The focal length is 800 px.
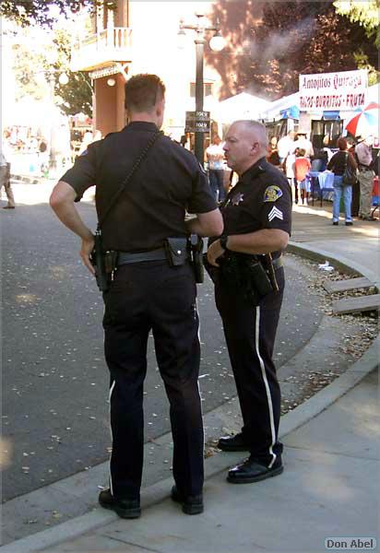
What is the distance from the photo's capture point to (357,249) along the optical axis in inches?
491

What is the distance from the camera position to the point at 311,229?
50.5ft

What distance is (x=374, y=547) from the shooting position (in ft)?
11.0

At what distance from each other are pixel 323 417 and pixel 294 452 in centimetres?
62

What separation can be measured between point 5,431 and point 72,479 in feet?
2.51

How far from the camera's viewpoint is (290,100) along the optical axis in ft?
78.5

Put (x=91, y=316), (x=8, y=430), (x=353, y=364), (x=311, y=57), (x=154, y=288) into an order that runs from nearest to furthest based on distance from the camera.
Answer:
(x=154, y=288), (x=8, y=430), (x=353, y=364), (x=91, y=316), (x=311, y=57)

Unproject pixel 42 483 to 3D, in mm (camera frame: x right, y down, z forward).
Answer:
(-752, 1058, 4082)

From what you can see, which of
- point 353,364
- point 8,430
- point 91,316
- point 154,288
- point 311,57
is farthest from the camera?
point 311,57

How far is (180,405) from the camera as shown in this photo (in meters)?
3.70

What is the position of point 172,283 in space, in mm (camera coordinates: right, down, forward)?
(-77, 31, 3607)

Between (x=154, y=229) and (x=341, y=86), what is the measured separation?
17.1 metres

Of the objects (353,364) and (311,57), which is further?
(311,57)

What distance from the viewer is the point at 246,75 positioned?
34.9 metres

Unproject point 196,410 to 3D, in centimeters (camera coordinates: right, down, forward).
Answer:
(3, 63, 373)

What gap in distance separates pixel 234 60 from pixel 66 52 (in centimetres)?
1106

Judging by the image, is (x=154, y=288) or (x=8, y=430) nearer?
(x=154, y=288)

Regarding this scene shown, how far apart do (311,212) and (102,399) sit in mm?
14034

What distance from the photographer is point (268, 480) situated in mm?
4043

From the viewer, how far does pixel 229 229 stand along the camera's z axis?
4129mm

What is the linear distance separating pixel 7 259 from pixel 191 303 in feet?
26.4

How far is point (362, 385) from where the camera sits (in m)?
5.62
